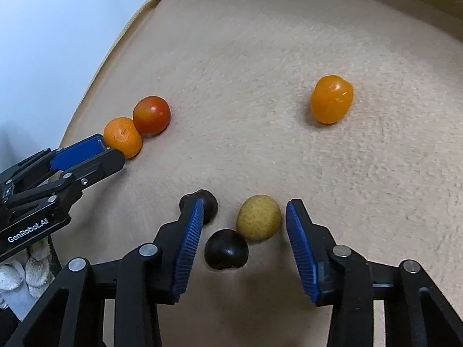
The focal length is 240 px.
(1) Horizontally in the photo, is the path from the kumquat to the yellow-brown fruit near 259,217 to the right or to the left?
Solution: left
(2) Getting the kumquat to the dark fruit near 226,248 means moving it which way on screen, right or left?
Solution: left
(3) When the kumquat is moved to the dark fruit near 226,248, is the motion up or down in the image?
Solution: down
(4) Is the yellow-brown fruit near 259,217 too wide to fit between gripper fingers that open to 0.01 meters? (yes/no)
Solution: yes
